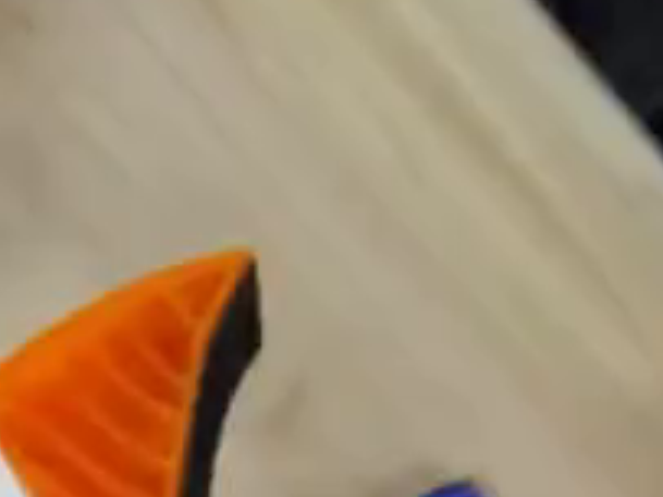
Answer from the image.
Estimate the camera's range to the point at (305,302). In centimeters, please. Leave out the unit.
58.3

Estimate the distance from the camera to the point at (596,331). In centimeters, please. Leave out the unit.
64.4

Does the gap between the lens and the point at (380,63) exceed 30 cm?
Yes.

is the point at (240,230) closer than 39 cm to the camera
No.

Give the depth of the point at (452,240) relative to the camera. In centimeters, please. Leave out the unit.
62.7

